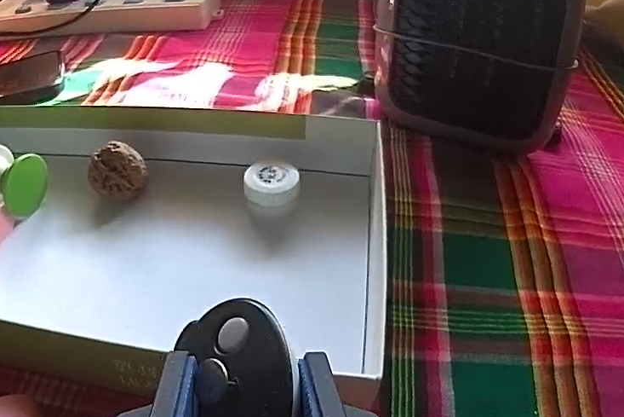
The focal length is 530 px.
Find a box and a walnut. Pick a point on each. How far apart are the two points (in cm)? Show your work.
Box: pixel (90, 293), depth ≈ 22.7 cm
Walnut: pixel (118, 174), depth ≈ 25.5 cm
Difference in the image plane ≈ 5.7 cm
Depth difference = 25.5 − 22.7 = 2.8 cm
Total distance = √(difference in the image plane² + depth difference²) = √(5.7² + 2.8²) = 6.4 cm
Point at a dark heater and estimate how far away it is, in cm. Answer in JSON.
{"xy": [478, 4], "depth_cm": 23.8}
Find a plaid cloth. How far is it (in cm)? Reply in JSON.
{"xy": [596, 332], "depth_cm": 19.4}
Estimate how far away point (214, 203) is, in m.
0.265
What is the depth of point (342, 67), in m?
0.382
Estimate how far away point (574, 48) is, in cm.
23.0
